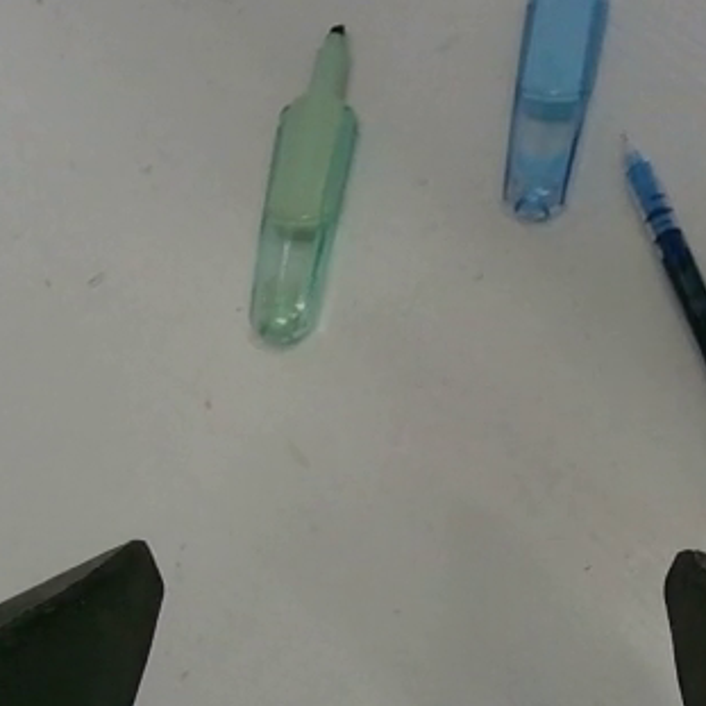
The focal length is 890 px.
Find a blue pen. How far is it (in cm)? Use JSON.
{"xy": [566, 21], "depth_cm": 29.0}
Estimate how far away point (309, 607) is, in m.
0.280
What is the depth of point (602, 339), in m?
0.279
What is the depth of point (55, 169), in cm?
33.1
